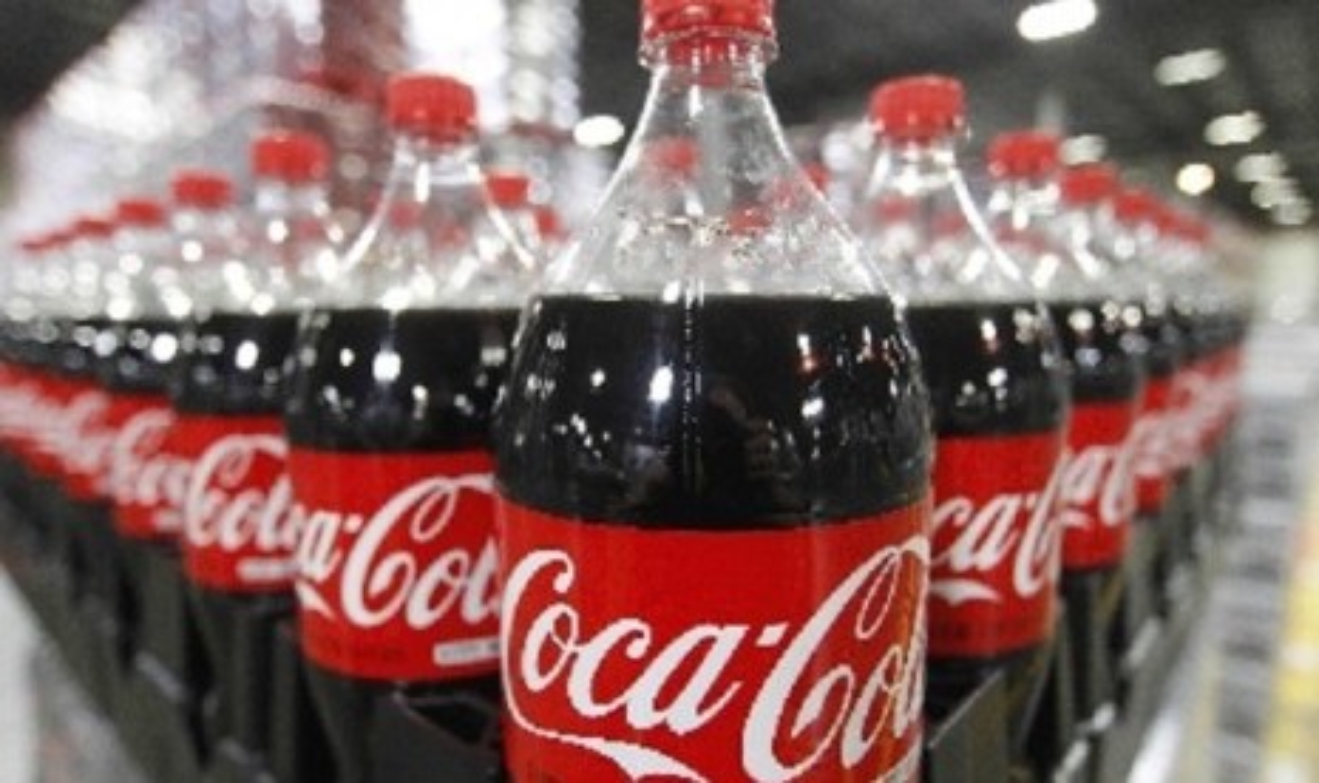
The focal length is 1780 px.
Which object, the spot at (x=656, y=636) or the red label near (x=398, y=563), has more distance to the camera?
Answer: The red label near (x=398, y=563).
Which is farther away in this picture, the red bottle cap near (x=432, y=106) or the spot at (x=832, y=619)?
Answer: The red bottle cap near (x=432, y=106).
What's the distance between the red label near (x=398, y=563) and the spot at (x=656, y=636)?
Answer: About 5.6 in.
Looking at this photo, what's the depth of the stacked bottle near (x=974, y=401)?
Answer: About 22.8 in.
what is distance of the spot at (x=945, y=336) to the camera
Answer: About 23.4 in.
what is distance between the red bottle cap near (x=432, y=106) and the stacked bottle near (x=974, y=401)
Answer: About 8.3 in.
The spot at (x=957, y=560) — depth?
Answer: About 22.6 in.
